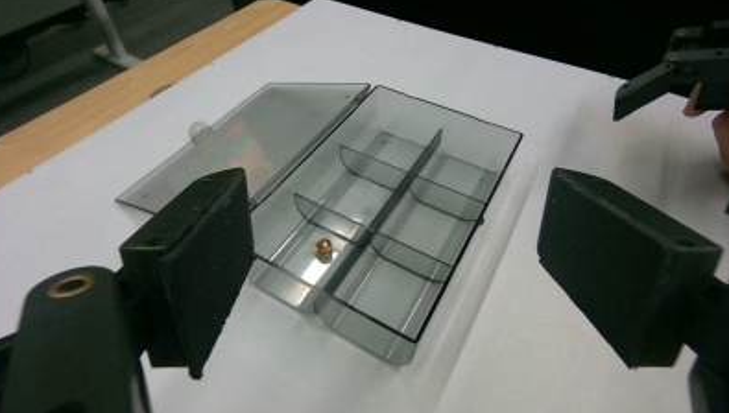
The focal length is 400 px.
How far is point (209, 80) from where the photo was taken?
42.0cm

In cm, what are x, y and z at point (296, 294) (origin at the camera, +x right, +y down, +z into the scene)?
(-4.0, 5.2, 23.8)

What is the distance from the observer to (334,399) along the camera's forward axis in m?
0.217

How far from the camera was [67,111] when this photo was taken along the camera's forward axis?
41.3 cm

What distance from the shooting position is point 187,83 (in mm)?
414

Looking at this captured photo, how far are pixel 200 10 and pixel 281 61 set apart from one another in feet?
6.570

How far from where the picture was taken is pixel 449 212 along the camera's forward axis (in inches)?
11.62

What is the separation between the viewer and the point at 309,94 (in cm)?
40.0

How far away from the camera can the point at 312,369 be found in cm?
22.7

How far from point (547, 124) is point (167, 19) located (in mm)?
2196

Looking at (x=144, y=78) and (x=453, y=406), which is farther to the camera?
(x=144, y=78)

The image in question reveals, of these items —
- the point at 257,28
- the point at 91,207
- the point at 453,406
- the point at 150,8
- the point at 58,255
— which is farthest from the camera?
the point at 150,8

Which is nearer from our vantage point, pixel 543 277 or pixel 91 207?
pixel 543 277

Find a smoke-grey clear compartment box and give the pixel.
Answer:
(373, 336)

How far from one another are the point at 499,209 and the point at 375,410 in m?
0.171

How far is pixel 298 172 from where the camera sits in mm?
277

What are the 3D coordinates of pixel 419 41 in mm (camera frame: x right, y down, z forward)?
(65, -195, 473)

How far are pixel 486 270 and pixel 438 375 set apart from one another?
80 mm
